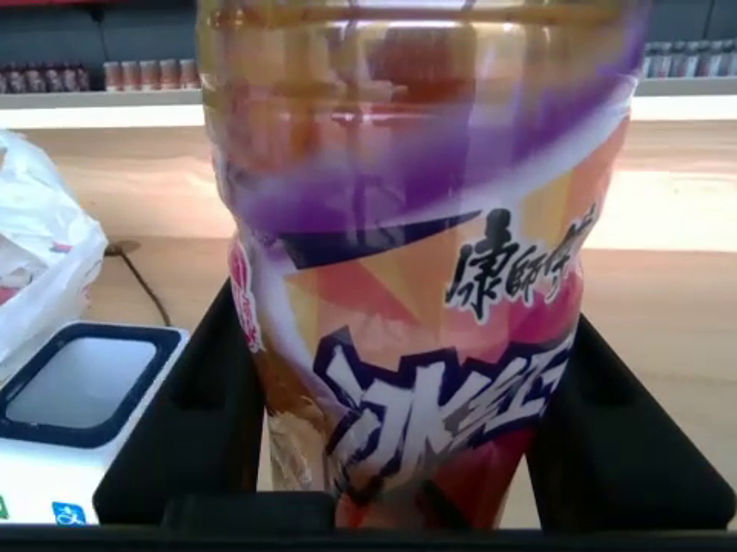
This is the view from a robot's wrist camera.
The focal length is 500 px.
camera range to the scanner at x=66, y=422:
24.1 cm
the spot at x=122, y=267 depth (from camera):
56.0 cm
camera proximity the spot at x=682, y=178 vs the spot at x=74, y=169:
the spot at x=682, y=178
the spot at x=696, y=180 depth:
50.4 cm
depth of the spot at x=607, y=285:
47.8 cm
